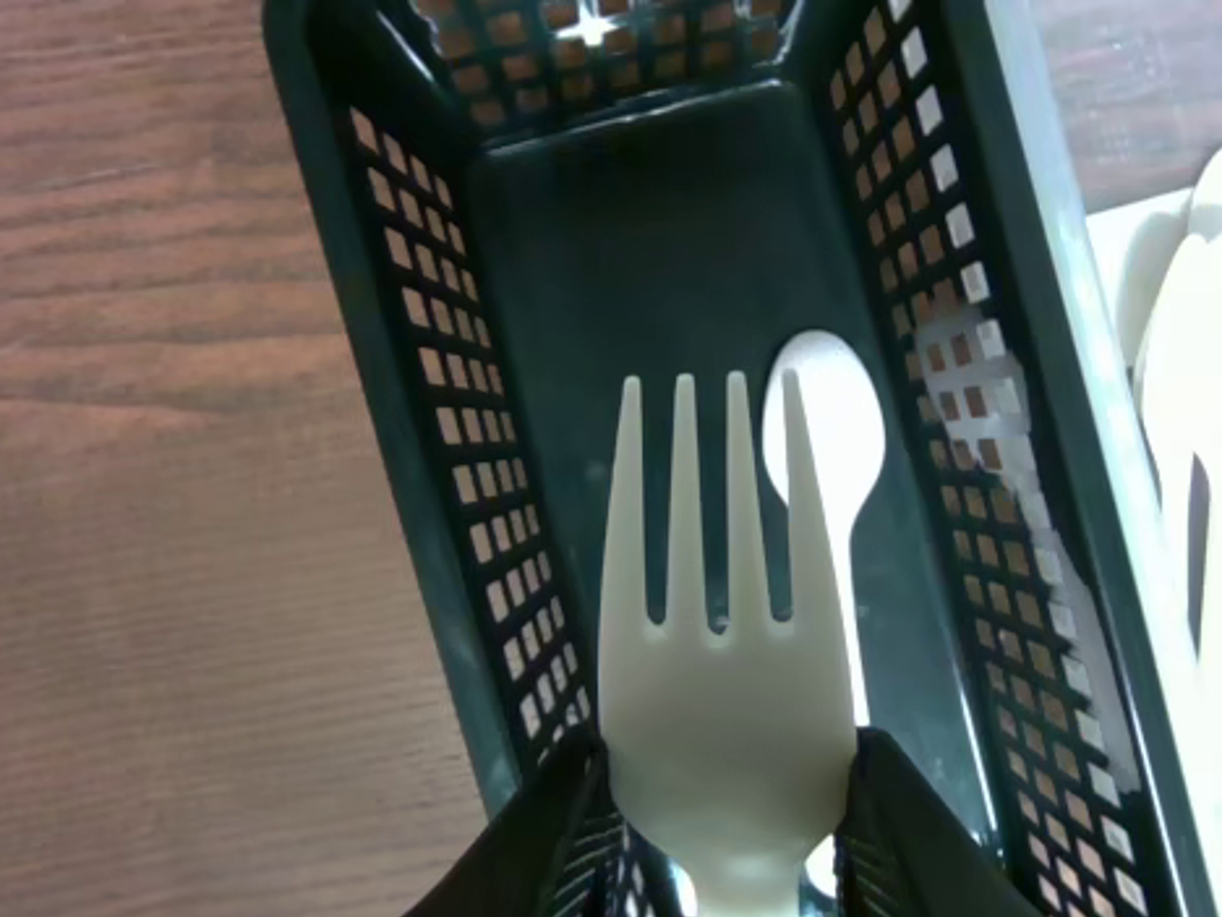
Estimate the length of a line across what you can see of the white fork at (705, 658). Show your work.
Real span ≈ 2.6 cm
Endpoints: (599, 664), (844, 652)
Apparent span = sqrt((844 - 599)^2 + (664 - 652)^2) = 245 px
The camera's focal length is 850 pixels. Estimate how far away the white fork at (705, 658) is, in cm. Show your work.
Distance from the camera = focal length * real span / apparent span = 850 * 2.6 / 245 = 9.0 cm
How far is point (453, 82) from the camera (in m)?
0.20
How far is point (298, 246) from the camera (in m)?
0.23
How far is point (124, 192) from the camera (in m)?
0.23
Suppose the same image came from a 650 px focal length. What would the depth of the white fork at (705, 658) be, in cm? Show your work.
Distance from the camera = focal length * real span / apparent span = 650 * 2.6 / 245 = 6.9 cm
